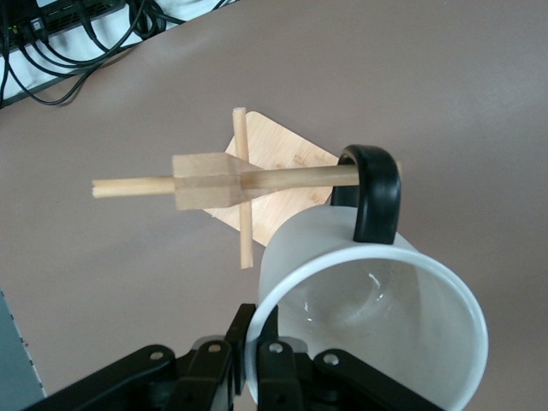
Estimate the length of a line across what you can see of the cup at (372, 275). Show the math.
Real span: about 8.2 cm
Edges: (260, 270), (460, 280)
Span in pixels = sqrt((460 - 260)^2 + (280 - 270)^2) = 200 px
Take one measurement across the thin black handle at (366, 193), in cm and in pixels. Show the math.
Real span: about 4.0 cm
Edges: (361, 242), (371, 146)
Span in pixels = sqrt((371 - 361)^2 + (242 - 146)^2) = 97 px
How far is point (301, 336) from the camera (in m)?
0.20
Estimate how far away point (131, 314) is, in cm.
51.2
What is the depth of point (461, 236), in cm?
47.1
